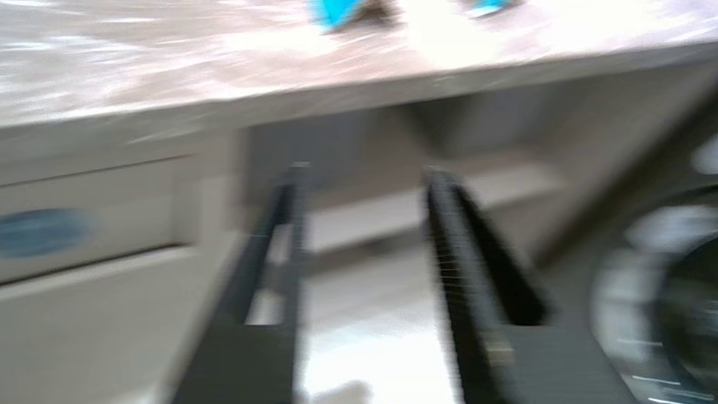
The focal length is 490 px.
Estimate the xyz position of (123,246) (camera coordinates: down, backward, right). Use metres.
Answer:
(0.050, -0.527, -0.265)

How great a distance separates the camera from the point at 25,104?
0.32 metres

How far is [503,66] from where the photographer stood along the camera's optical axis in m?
0.53

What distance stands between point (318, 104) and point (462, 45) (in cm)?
20.6

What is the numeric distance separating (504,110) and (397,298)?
602 mm

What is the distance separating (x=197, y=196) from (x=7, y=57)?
21.6 centimetres

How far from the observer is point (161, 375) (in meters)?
0.93

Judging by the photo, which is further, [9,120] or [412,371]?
[412,371]

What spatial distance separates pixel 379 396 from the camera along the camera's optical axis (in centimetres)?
115.5

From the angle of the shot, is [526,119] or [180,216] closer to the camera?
[180,216]

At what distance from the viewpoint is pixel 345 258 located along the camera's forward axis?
1.30 m

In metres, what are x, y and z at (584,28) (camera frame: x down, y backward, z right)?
(-0.222, -0.633, 0.286)

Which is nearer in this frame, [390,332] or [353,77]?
[353,77]

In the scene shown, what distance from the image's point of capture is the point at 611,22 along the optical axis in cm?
66.6

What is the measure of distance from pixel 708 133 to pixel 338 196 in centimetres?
59.1

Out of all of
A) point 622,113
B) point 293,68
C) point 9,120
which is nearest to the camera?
point 9,120

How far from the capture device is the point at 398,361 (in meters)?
1.22

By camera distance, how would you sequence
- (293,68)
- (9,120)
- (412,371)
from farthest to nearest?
(412,371) > (293,68) > (9,120)

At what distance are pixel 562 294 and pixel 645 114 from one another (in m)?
0.42

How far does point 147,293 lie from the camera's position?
63.0 centimetres

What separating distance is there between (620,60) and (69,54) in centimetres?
60.8

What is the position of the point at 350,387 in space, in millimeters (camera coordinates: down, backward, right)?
(442, -1151, -22)

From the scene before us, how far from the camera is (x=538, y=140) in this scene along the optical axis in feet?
3.38
